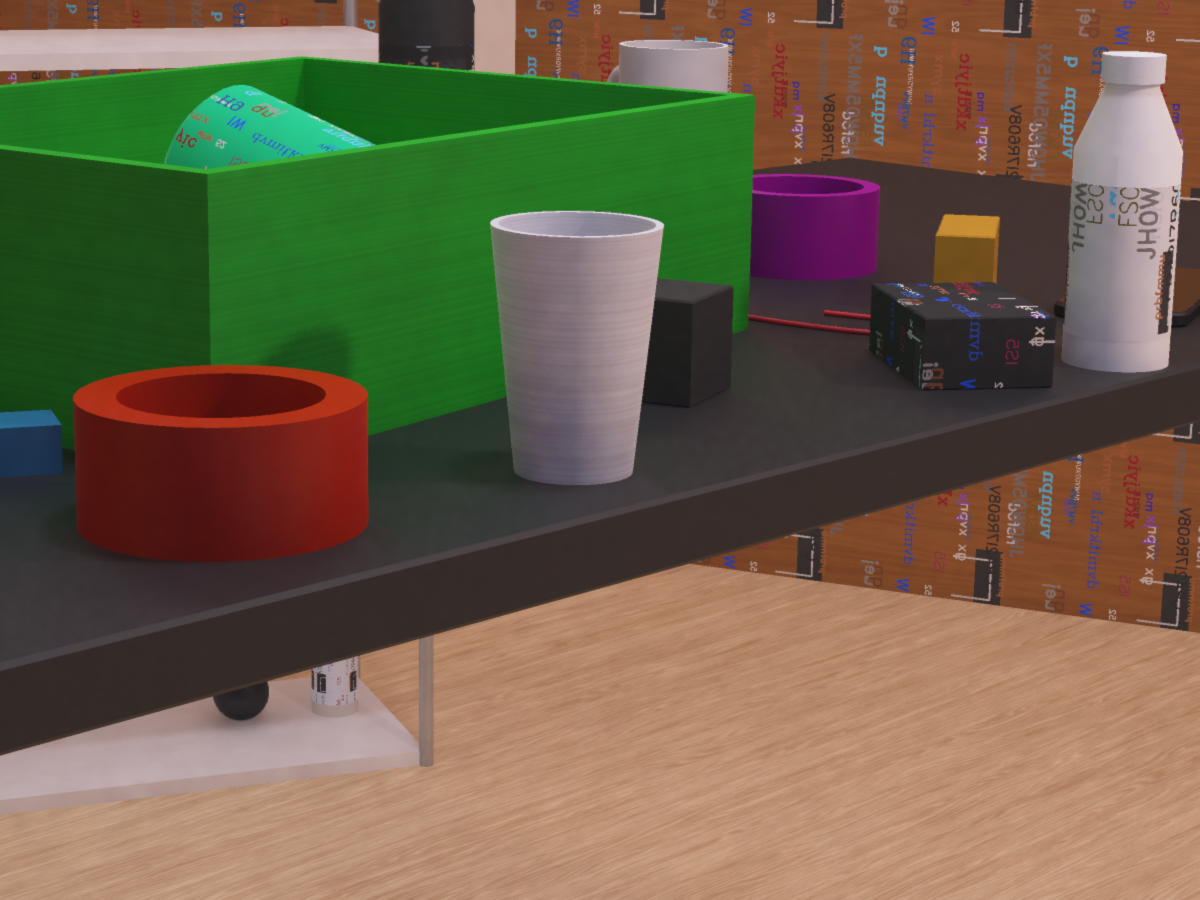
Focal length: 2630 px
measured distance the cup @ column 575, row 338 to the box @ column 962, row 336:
26.6 centimetres.
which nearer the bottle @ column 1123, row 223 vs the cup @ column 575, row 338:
The cup.
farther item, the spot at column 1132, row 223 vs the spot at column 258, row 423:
The spot at column 1132, row 223.
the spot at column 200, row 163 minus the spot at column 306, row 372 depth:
24.8 centimetres.
